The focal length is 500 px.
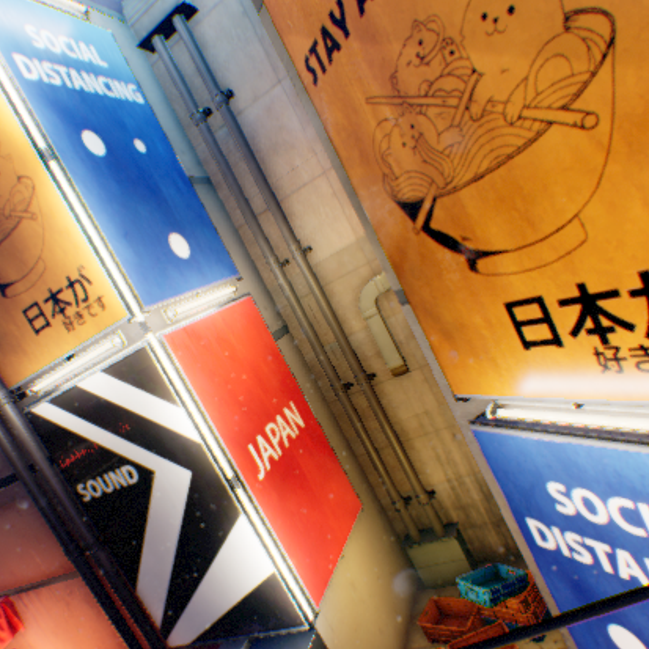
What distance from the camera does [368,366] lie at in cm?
925

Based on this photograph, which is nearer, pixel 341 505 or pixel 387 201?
pixel 387 201

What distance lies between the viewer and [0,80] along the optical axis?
5.76m

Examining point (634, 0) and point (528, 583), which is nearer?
point (634, 0)

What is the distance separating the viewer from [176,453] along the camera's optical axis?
630cm

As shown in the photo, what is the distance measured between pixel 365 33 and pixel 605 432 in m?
3.11

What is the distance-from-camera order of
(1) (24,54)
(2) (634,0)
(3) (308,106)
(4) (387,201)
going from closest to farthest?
1. (2) (634,0)
2. (4) (387,201)
3. (3) (308,106)
4. (1) (24,54)

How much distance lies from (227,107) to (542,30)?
22.5 ft

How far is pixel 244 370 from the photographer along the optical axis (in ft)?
24.8

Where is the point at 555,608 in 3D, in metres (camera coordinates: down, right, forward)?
(3.09, 2.48, 5.32)

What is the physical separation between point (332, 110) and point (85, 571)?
7365 millimetres

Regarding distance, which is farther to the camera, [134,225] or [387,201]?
[134,225]

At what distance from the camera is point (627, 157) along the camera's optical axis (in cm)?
252

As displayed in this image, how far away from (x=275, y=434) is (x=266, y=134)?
5.04m

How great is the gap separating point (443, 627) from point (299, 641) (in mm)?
2797

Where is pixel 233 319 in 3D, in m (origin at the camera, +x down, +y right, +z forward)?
(-0.04, -1.46, 7.87)

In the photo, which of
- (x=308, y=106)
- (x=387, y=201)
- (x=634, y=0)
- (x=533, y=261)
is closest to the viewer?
(x=634, y=0)

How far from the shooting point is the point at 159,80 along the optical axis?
9140 mm

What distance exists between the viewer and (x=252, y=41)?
8.51 meters

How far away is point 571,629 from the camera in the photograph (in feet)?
15.8

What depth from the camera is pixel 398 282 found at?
4979mm

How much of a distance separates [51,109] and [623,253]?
6488 millimetres

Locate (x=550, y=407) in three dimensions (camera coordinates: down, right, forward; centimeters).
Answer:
(64, 167, 380)
